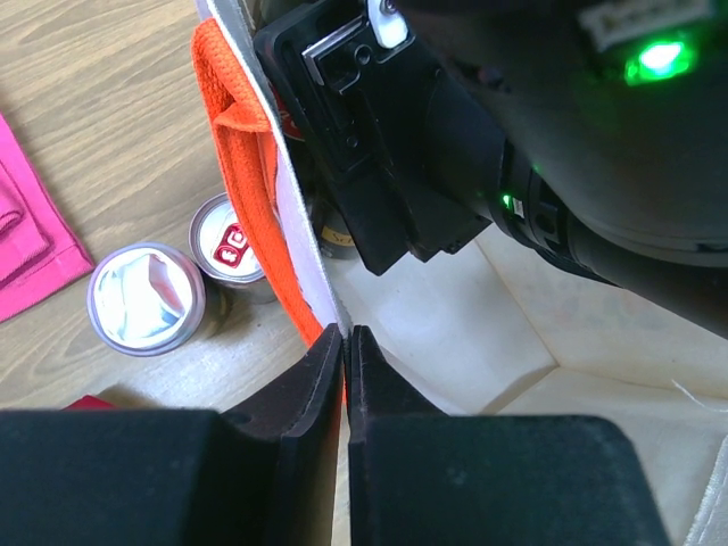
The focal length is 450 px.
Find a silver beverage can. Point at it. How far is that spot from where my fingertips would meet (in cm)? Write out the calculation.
Where the fingertips would meet: at (347, 334), depth ≈ 14.9 cm
Silver beverage can: at (150, 300), depth ≈ 21.4 cm
Ahead = object depth - fingertip depth = 21.4 - 14.9 = 6.5 cm
Right of the fingertips ≈ -9.8 cm
Down from the fingertips ≈ -0.8 cm
Distance = √(ahead² + right² + down²) = √(6.5² + (-9.8)² + (-0.8)²) = 11.8 cm
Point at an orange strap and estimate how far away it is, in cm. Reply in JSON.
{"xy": [243, 139], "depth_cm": 14.7}
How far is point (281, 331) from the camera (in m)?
0.369
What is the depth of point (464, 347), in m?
0.389
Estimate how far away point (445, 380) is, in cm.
38.3
